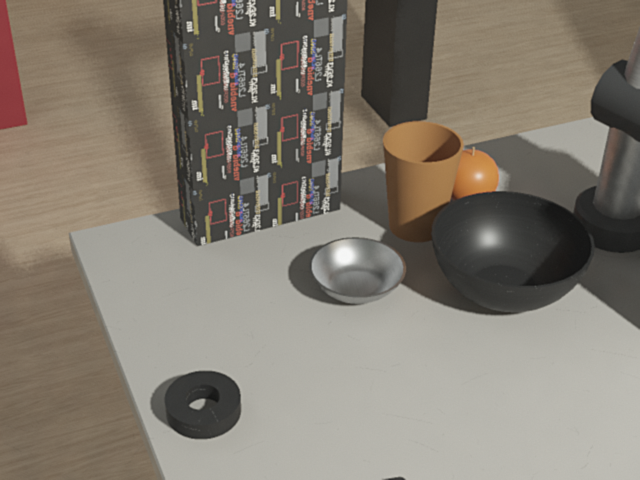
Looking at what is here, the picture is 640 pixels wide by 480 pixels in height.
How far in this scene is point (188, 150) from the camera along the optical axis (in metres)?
1.103

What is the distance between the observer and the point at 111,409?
7.101ft

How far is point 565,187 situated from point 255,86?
1.404 ft

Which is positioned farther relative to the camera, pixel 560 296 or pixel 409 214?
pixel 409 214

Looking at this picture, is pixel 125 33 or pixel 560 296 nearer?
pixel 560 296

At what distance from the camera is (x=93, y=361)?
7.472ft

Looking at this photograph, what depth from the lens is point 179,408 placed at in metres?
0.948

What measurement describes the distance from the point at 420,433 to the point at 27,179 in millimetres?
2113

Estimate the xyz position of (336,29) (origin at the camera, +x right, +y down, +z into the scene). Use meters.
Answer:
(0.017, -0.220, 1.088)

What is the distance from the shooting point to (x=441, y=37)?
11.730 feet

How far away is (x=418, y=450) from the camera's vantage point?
0.937 m

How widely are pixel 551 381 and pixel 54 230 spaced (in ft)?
6.182

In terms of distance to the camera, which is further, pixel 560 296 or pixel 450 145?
pixel 450 145

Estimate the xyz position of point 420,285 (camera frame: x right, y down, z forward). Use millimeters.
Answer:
(108, 49, 1124)

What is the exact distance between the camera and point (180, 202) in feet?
3.914

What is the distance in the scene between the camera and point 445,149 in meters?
1.175

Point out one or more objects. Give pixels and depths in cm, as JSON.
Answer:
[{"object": "cup", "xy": [419, 181], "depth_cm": 112.3}]

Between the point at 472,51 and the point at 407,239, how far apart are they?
2.430 meters
